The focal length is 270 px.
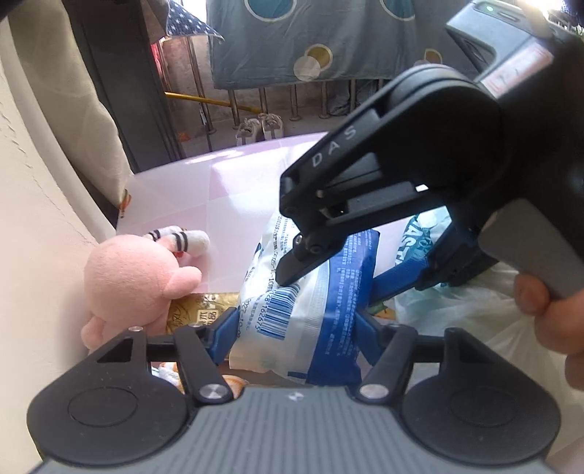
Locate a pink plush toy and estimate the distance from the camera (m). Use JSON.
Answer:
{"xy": [135, 281], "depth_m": 0.157}

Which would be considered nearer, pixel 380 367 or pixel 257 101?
pixel 380 367

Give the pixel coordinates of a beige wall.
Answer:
(37, 219)

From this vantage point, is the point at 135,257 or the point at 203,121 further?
the point at 203,121

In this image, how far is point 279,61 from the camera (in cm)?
101.2

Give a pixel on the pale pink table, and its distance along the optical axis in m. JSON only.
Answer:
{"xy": [234, 190], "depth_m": 0.315}

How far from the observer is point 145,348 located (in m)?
0.077

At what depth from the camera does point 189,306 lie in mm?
198

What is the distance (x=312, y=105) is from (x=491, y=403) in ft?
4.878

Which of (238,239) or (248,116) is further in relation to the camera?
(248,116)

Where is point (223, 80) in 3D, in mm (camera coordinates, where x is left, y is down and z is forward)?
(334, -773, 1046)

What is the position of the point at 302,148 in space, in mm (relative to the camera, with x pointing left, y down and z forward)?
(-8, -136, 353)

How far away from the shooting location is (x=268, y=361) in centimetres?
14.1

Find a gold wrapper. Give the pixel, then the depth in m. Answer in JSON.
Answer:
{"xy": [197, 310], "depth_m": 0.195}

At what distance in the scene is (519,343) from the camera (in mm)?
114

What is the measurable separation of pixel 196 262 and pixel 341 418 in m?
0.234

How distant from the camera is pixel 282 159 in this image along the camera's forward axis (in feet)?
1.125

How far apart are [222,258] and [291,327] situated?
0.141m

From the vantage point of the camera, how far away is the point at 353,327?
0.137 m

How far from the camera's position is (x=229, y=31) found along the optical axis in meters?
0.860

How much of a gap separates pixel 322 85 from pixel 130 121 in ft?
3.612

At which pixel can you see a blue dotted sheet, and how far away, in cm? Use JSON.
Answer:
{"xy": [329, 37], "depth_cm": 93.1}
